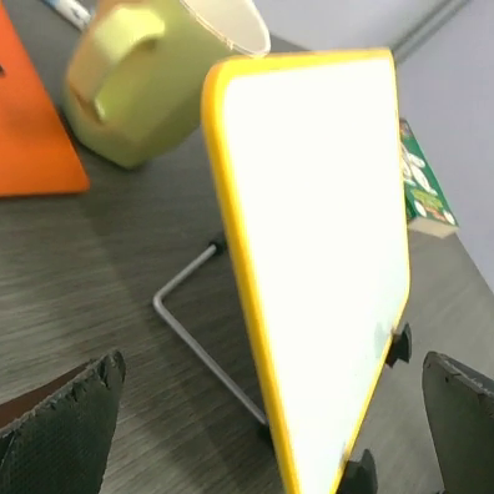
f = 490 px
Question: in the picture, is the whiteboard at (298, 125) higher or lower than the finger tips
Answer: In the picture, the whiteboard at (298, 125) appears higher than the finger tips.

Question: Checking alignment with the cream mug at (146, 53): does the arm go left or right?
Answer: I'm going with left.

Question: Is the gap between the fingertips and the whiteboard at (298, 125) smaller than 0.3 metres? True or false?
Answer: True.

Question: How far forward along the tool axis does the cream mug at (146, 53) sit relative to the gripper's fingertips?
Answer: Something like 15.7 centimetres.

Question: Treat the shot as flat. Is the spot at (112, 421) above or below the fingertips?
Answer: The spot at (112, 421) appears below the fingertips in the shot.

